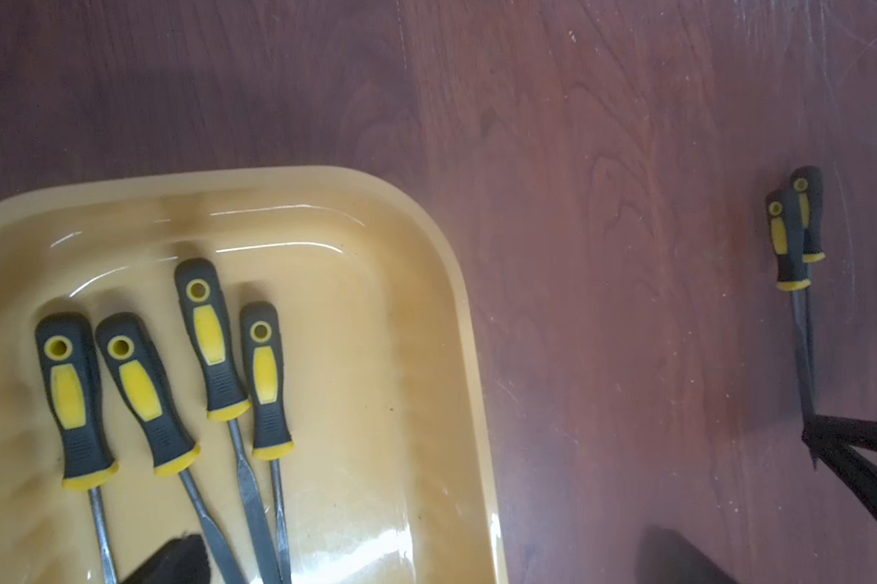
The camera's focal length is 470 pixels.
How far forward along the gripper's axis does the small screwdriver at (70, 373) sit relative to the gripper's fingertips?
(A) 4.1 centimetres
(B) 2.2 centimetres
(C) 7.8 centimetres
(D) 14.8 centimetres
C
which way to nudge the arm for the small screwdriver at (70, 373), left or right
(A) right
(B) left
B
